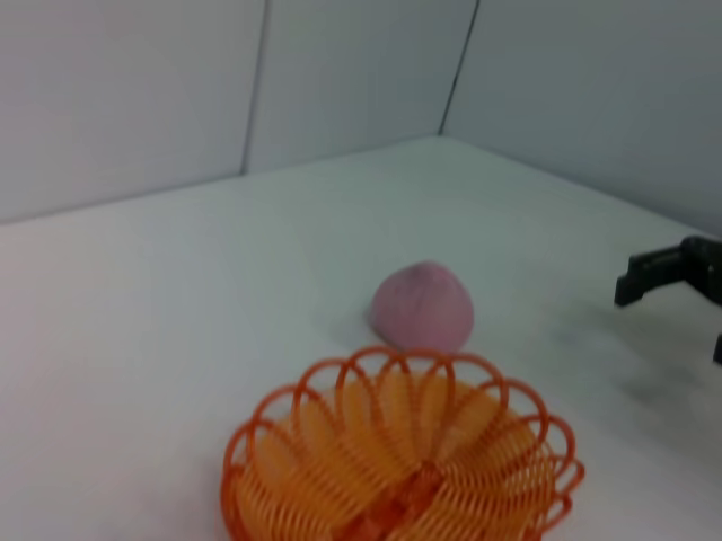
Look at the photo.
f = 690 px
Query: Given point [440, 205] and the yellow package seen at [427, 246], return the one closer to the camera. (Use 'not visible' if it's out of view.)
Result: not visible
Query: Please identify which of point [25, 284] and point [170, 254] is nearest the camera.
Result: point [25, 284]
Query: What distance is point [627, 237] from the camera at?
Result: approximately 27.9 in
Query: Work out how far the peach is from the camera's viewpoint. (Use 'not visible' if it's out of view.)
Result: approximately 16.0 in
